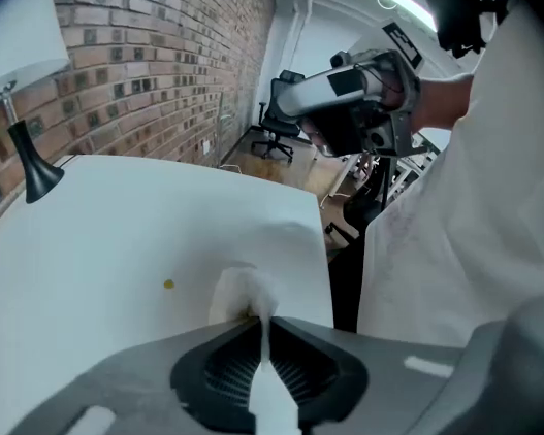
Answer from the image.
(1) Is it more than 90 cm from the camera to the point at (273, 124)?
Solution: Yep
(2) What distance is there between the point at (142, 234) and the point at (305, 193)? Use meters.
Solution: 0.227 m
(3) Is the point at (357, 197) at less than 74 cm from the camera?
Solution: Nope
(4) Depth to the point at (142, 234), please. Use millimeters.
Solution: 128 mm
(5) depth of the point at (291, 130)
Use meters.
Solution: 1.956 m
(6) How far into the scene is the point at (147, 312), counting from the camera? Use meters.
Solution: 0.083 m
